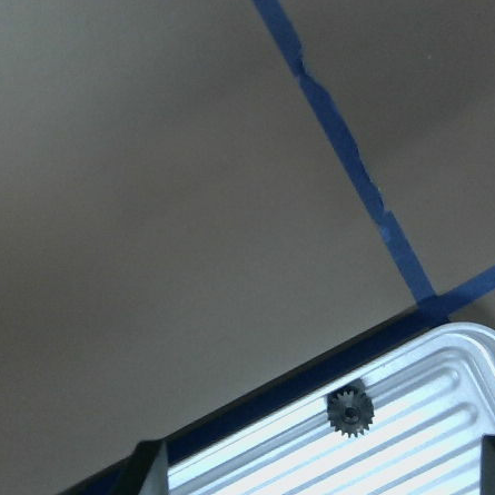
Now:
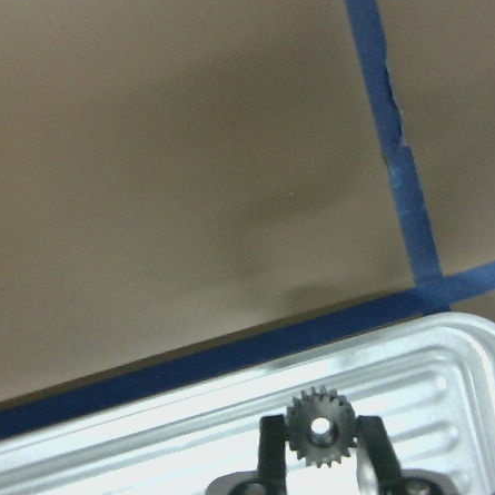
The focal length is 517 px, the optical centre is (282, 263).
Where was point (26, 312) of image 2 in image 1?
[145, 384]
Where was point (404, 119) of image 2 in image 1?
[382, 192]
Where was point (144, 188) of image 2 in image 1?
[209, 281]
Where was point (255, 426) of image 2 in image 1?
[325, 433]
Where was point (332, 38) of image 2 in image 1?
[318, 148]
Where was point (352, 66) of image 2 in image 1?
[336, 164]
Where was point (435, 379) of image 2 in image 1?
[449, 373]
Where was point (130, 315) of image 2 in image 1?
[218, 371]
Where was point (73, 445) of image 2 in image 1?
[197, 472]
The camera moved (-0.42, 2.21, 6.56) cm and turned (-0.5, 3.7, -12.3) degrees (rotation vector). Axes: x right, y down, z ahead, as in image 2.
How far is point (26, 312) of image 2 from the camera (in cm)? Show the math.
In image 1: (145, 384)
Lens distortion: small
Corrected for the turn = (145, 384) rotated by (0.5, -3.7, 12.3) degrees = (86, 346)
Disparity in x = 86 − 26 = 60 px
Pixels from centre = 86 − 282 = -196 px
Depth = (focal length × move right − pixels from centre × move ahead) ÷ disparity = (517 × (-0.42) − (-196) × 6.56) ÷ 60 = (-217.14 − (-1285.76)) ÷ 60 = 1068.62 ÷ 60 = 17.8 cm
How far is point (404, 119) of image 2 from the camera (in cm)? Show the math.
In image 1: (382, 192)
Lens distortion: small
Corrected for the turn = (382, 192) rotated by (0.5, -3.7, 12.3) degrees = (361, 207)
Disparity in y = 207 − 119 = 88 px
Pixels from centre = 207 − 263 = -56 px
Depth = (focal length × move down − pixels from centre × move ahead) ÷ disparity = (517 × 2.21 − (-56) × 6.56) ÷ 88 = (1142.57 − (-367.36)) ÷ 88 = 1509.93 ÷ 88 = 17.2 cm
